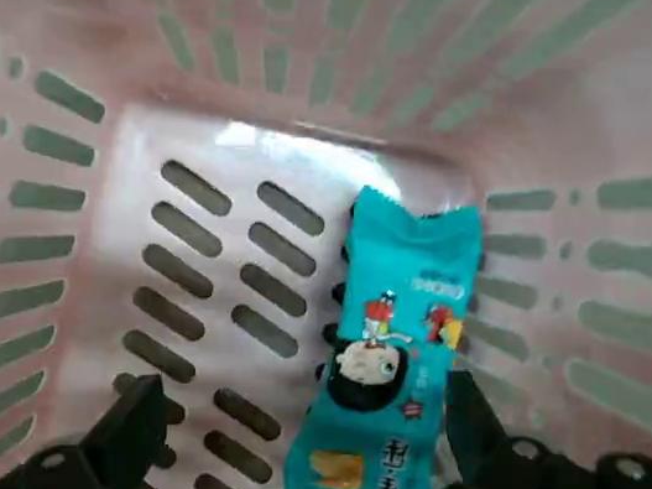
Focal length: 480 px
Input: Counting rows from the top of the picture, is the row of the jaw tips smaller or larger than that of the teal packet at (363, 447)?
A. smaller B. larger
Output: A
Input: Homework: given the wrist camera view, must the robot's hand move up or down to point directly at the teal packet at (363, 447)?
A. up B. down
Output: B
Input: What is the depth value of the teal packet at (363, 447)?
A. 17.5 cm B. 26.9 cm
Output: A
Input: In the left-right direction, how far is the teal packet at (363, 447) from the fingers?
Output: Right 1.8 cm
